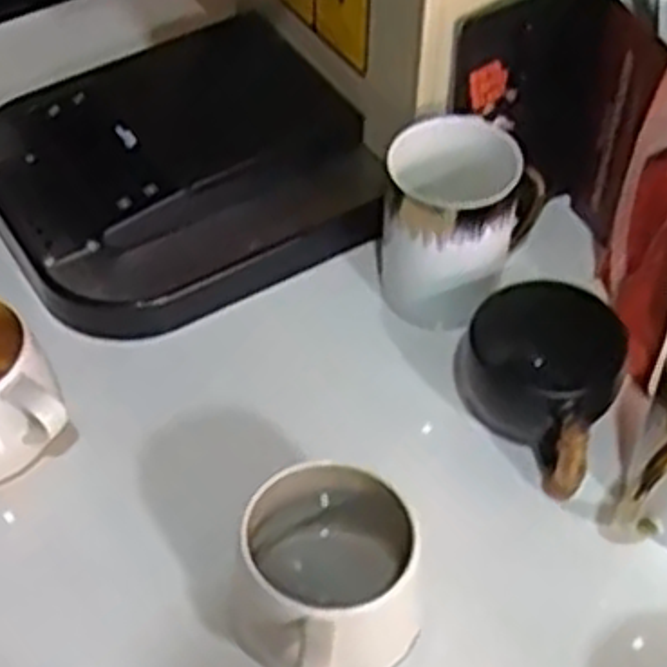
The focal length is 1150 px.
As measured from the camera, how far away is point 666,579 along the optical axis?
586 mm

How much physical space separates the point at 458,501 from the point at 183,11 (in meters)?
0.467

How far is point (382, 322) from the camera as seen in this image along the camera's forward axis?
0.679 m

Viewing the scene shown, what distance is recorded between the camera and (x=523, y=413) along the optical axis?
609 millimetres

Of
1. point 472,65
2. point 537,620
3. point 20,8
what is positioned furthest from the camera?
point 20,8

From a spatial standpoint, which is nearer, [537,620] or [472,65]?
[537,620]

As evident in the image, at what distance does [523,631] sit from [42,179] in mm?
394

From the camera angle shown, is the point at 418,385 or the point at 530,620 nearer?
the point at 530,620

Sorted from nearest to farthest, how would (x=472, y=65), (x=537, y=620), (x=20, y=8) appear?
(x=537, y=620) → (x=472, y=65) → (x=20, y=8)

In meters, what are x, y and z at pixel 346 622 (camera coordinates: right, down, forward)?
(0.005, 0.121, 0.478)

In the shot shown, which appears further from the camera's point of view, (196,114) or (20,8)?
(20,8)

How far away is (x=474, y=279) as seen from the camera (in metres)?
0.652

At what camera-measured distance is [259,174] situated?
0.701 m

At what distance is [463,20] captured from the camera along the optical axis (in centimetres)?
63.7

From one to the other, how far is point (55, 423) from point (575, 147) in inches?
14.42

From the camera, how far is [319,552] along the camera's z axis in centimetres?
57.1

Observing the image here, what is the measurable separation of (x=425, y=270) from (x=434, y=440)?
96mm

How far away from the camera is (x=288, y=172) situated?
0.713 m

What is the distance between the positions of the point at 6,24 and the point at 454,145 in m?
0.415

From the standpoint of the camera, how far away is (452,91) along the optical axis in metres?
0.666

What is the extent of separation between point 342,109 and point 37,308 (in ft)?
0.730

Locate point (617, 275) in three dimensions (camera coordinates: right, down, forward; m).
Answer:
(0.163, -0.033, 0.671)

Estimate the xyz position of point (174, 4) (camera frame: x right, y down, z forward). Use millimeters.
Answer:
(-124, -256, 894)
